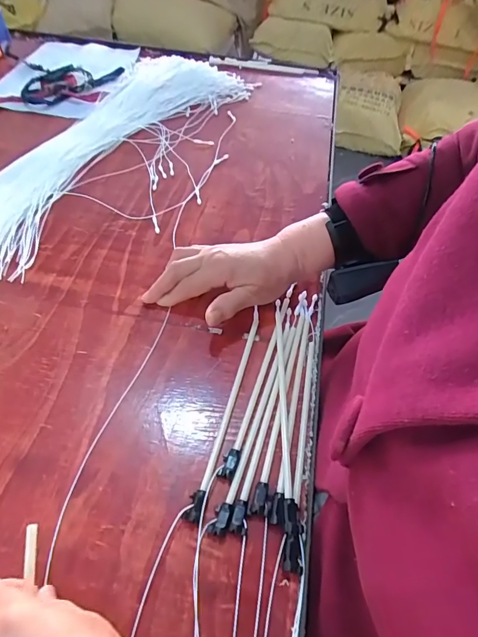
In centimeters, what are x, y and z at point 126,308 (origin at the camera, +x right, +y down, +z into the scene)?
(-11.9, -1.0, 42.0)

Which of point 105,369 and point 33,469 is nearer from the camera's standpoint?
point 33,469

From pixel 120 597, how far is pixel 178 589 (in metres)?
0.039

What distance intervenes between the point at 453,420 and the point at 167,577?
0.233 meters

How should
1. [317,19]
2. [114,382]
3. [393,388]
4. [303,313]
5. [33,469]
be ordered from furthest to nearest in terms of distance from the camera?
[317,19], [303,313], [114,382], [33,469], [393,388]

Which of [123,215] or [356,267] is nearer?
[356,267]

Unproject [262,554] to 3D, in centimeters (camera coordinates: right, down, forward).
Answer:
(1.7, 17.3, 28.9)

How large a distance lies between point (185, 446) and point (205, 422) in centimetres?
2.7

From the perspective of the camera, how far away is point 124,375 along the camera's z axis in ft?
1.229

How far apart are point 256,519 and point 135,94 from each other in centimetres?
65.9

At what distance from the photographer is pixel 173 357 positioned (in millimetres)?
387

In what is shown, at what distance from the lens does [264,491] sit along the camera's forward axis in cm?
30.7

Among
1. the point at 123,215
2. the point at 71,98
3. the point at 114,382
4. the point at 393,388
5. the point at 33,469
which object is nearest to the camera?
the point at 393,388

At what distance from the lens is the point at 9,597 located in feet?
0.702

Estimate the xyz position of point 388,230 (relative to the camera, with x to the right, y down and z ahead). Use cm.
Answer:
(14.6, -8.6, 38.7)

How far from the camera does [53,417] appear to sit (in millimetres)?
345

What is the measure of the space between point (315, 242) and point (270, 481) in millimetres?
228

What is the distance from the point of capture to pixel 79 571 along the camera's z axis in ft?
0.921

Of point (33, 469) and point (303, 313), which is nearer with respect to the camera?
point (33, 469)

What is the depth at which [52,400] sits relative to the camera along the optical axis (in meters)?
0.354

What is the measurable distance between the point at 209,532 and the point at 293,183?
1.508ft

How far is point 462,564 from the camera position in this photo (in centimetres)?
13.0

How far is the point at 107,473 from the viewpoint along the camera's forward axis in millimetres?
320
